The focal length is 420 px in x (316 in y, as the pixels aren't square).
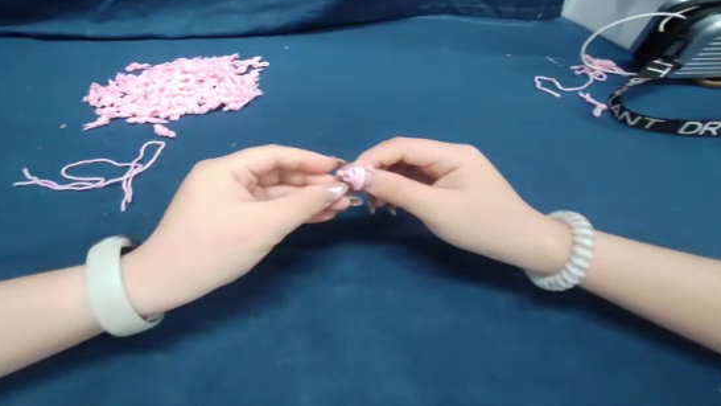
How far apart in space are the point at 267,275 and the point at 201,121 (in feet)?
0.729

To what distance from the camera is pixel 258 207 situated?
0.216m

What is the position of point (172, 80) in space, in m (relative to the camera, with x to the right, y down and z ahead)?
(-0.215, -0.179, 0.428)

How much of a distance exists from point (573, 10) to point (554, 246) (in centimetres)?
66.3

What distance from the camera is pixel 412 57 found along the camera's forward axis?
543 mm

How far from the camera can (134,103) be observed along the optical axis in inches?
16.02

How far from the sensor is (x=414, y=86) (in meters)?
0.480

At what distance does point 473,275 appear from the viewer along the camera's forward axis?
308mm

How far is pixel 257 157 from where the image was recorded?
0.735ft

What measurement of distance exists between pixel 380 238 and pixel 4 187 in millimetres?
310

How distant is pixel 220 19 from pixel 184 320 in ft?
1.805

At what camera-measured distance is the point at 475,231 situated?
0.246 meters

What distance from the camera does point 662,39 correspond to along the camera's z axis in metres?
0.468

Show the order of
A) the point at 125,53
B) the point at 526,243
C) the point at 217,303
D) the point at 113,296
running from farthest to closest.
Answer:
the point at 125,53 → the point at 217,303 → the point at 526,243 → the point at 113,296

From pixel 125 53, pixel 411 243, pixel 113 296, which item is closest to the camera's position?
pixel 113 296

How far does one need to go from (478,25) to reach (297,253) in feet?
2.023

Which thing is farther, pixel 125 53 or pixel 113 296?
pixel 125 53

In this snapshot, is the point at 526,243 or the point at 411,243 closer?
the point at 526,243

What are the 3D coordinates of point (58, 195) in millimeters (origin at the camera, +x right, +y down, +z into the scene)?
(-243, -3, 319)

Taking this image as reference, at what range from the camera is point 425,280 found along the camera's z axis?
30.2 cm

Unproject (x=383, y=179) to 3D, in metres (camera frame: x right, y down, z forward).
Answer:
(0.012, -0.017, 0.243)

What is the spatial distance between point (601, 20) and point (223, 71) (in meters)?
0.586
